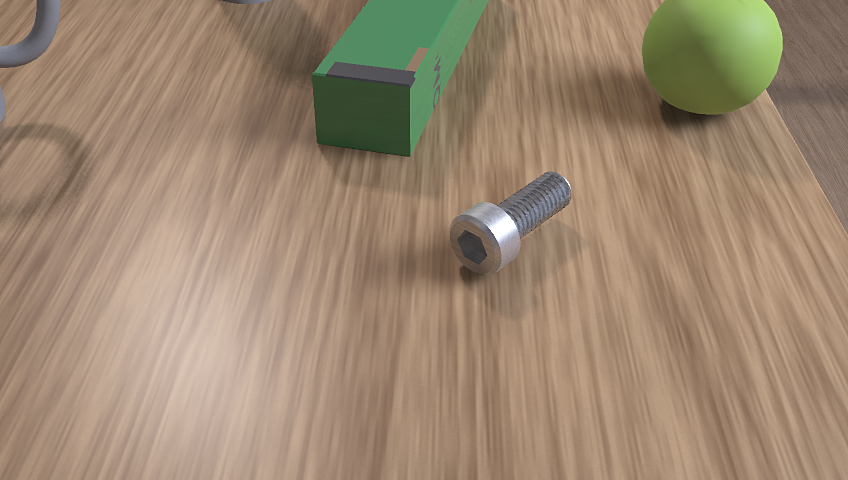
<question>Can you see whether the spot at <830, 161> or the spot at <403, 212> is farther from the camera?</question>
<answer>spot at <830, 161></answer>
<question>Can you see whether the spot at <282, 4> or the bolt at <505, 223> is farther from the camera?</question>
<answer>spot at <282, 4></answer>
<question>Can you see whether the spot at <578, 266> or the spot at <302, 67> is farther from the camera?</question>
<answer>spot at <302, 67></answer>
<question>Range to the spot at <565, 124> (centimeters)? No need to be exact. Digits only.</question>
<answer>42</answer>
<question>Can you tell how far the spot at <383, 99> is from the camera (centimeters)? No need to be exact. Digits only.</question>
<answer>39</answer>
